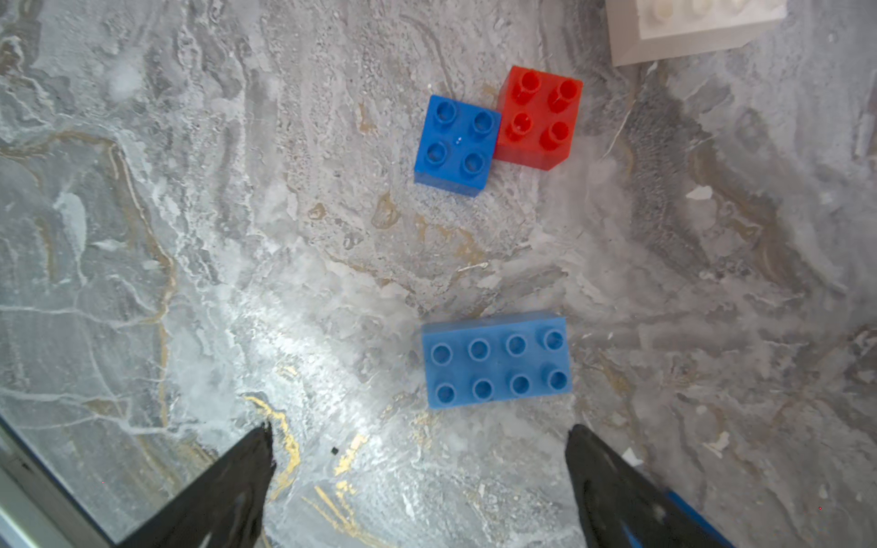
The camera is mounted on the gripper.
Operator: For a loop over y counting up from 0 in top-left-origin pixel coordinates, which is reached first, the blue oblong brick at (x=496, y=360) or the red square brick at (x=539, y=118)?
A. the red square brick
B. the blue oblong brick
Robot: A
Operator: If the screen darkens row by row starting at the bottom, which of the red square brick at (x=539, y=118) or the blue oblong brick at (x=496, y=360) goes dark first?
A. the red square brick
B. the blue oblong brick
Robot: B
